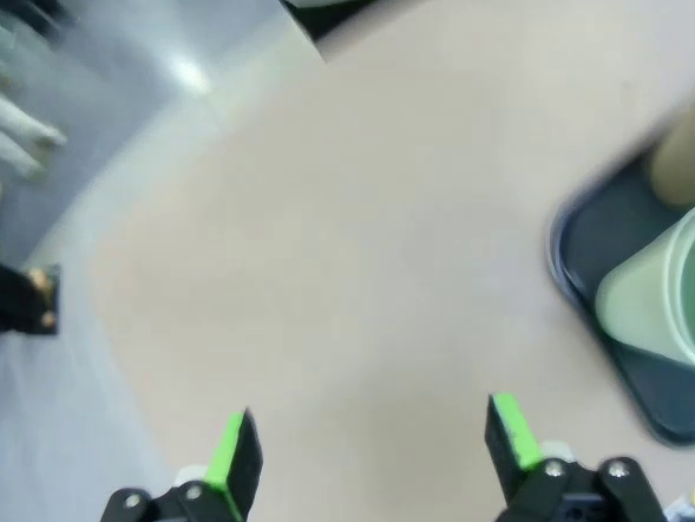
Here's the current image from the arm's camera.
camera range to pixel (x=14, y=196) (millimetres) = 1907
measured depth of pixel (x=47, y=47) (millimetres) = 2130
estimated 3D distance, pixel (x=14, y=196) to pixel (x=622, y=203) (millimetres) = 2700
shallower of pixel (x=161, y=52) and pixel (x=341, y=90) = pixel (x=341, y=90)
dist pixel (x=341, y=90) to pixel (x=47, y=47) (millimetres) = 2963
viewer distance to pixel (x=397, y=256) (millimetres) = 364
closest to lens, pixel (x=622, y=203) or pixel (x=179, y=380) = pixel (x=622, y=203)
